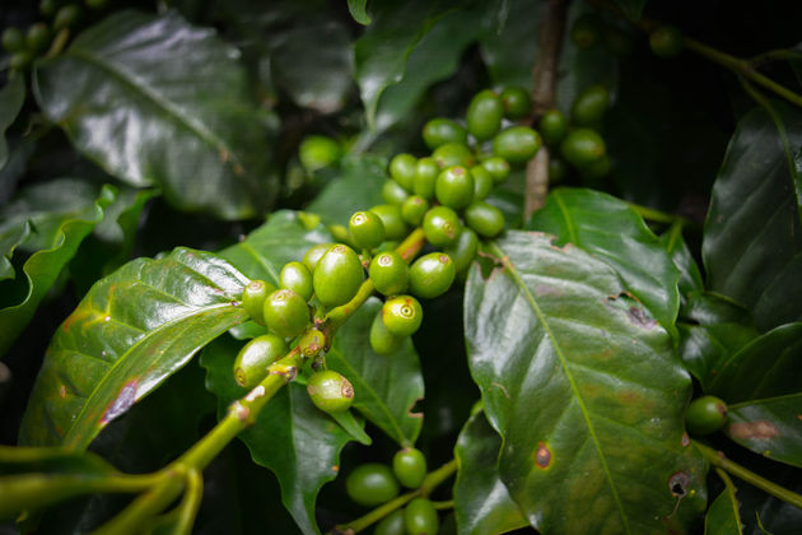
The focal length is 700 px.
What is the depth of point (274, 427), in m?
0.187
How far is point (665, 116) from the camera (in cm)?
28.5
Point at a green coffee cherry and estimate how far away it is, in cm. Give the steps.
Position in the image: (337, 275)
Edges: (327, 306), (348, 246)
Size in pixels = √((348 − 327)² + (306 − 246)²) = 64 px
Real size ≈ 1.5 cm
Distance from the camera = focal length × real size ÷ size in pixels = 700 × 1.5 ÷ 64 = 16.4 cm
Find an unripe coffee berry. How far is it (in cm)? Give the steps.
Position in the image: (257, 359)
Edges: (237, 384), (278, 336)
Size in pixels = √((278 − 237)² + (384 − 336)²) = 63 px
Real size ≈ 1.4 cm
Distance from the camera = focal length × real size ÷ size in pixels = 700 × 1.4 ÷ 63 = 15.6 cm
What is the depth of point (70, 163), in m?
0.312
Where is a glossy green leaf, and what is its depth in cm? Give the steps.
Position in the image: (163, 111)
Edges: (69, 47), (273, 187)
Size in pixels = √((273 − 69)² + (187 − 47)²) = 247 px
Real size ≈ 9.3 cm
Distance from the camera = focal length × real size ÷ size in pixels = 700 × 9.3 ÷ 247 = 26.4 cm
